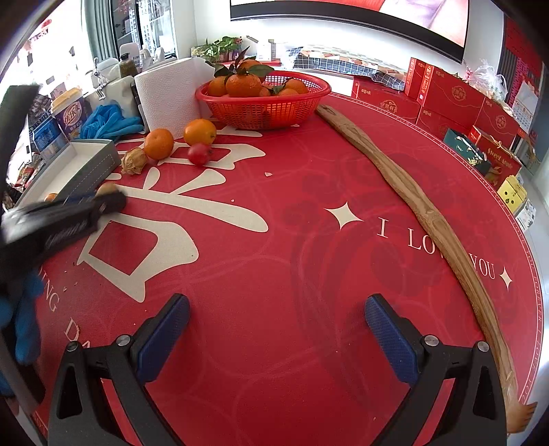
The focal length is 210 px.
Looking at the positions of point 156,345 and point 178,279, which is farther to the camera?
point 178,279

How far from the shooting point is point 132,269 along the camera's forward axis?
124 mm

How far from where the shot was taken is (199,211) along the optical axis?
15.4 centimetres

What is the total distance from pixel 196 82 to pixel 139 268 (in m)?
0.22

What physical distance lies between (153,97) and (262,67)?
13.5 centimetres

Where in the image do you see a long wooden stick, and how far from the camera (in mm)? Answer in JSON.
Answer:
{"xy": [428, 212], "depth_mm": 144}

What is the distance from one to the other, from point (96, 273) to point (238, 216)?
12.7 centimetres

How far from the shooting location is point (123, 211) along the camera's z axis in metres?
0.16

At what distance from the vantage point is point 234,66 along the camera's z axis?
20.2 cm

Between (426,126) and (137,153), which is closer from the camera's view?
(137,153)

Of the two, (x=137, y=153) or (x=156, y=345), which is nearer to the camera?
(x=156, y=345)

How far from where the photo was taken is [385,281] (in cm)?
12.0

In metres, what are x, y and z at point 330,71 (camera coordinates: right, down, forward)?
(0.355, -1.071, 1.054)

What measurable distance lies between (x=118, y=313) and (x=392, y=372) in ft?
0.57

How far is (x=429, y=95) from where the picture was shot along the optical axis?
2.501 ft

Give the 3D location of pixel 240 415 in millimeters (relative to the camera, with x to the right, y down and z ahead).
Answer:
(-18, 91, 77)

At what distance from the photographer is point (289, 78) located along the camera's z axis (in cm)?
26.2

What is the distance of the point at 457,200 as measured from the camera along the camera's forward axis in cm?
16.8
